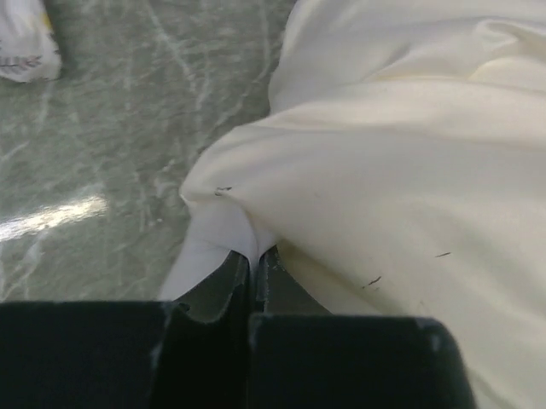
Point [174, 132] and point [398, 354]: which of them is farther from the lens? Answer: point [174, 132]
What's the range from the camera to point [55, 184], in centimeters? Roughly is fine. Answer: 33 cm
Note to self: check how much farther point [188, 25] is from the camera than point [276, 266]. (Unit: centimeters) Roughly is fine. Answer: 28 cm
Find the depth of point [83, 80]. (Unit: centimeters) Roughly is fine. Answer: 34 cm
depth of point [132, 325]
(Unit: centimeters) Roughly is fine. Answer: 3 cm
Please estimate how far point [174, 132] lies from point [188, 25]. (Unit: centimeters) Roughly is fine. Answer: 13 cm
